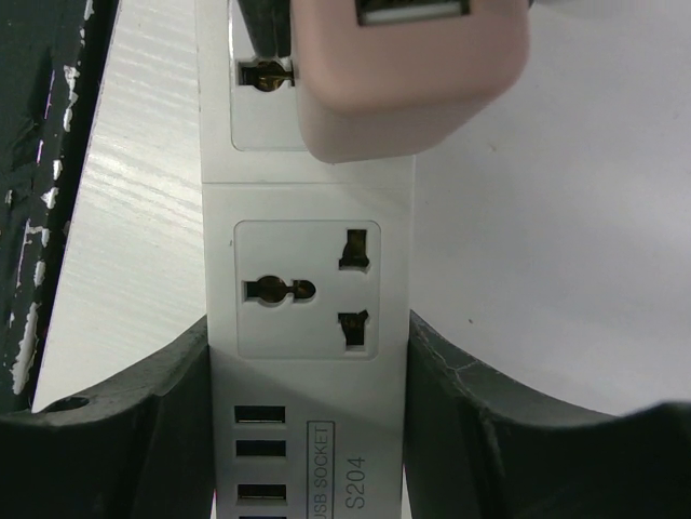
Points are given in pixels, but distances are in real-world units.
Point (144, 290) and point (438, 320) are 12.6 cm apart.
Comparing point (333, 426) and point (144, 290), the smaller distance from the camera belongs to point (333, 426).
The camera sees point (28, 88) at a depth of 17.3 cm.
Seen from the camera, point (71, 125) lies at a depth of 17.8 cm.
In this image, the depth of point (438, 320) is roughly 20.0 cm.
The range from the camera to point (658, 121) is 18.2 cm.
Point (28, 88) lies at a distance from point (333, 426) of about 17.2 cm.
